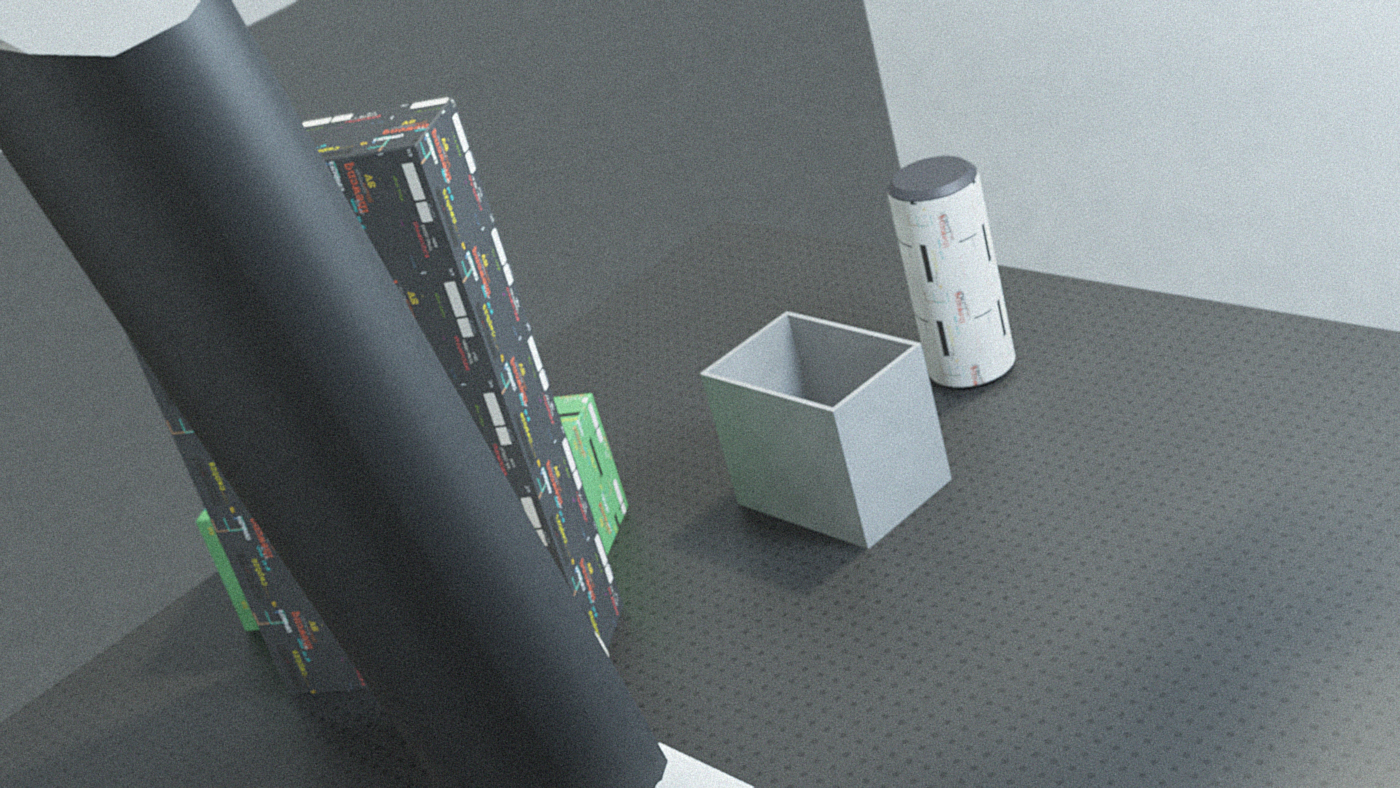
* **the can near [951, 271] distance from lens:** 1131 mm
* **Euclidean the bin near [821, 448]–the can near [951, 271]:** 156 mm
* **measured depth of the bin near [821, 448]:** 1041 mm
* **range pixel [963, 230] to pixel [128, 259]:** 671 mm
* **foreground pick, pixel [834, 459] vs pixel [597, 274]:** pixel [834, 459]
* **range to pixel [128, 259]:** 525 mm
* **depth at pixel [701, 430]:** 1213 mm
* **pixel [963, 230] depth from viewpoint:** 1120 mm
